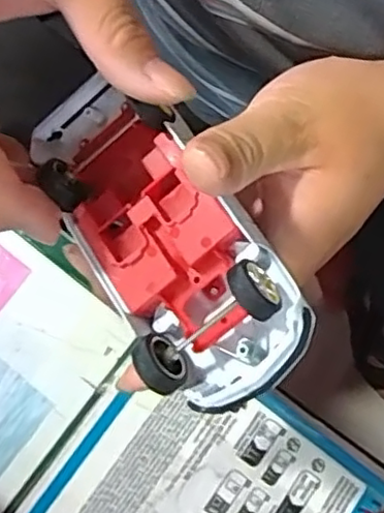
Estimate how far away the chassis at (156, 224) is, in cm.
23.7
